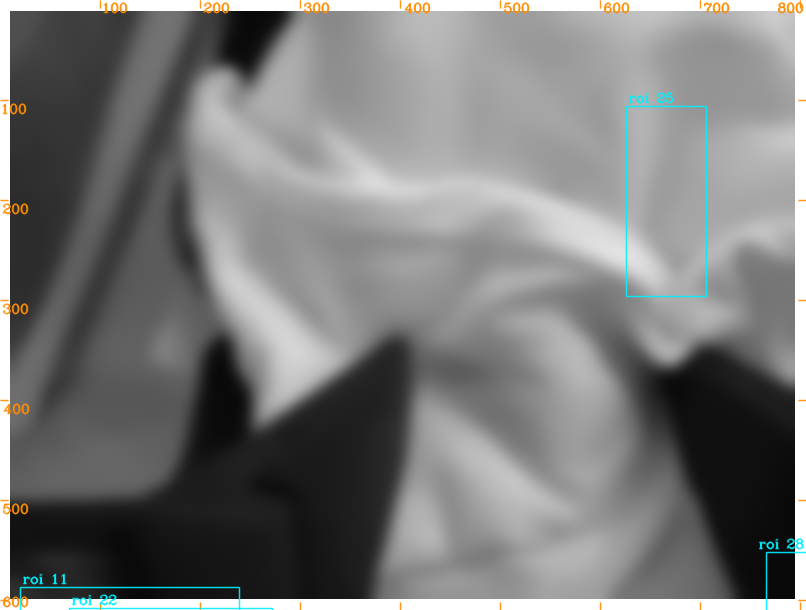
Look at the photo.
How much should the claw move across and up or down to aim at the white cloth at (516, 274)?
left: 0.006 m, up: 0.018 m

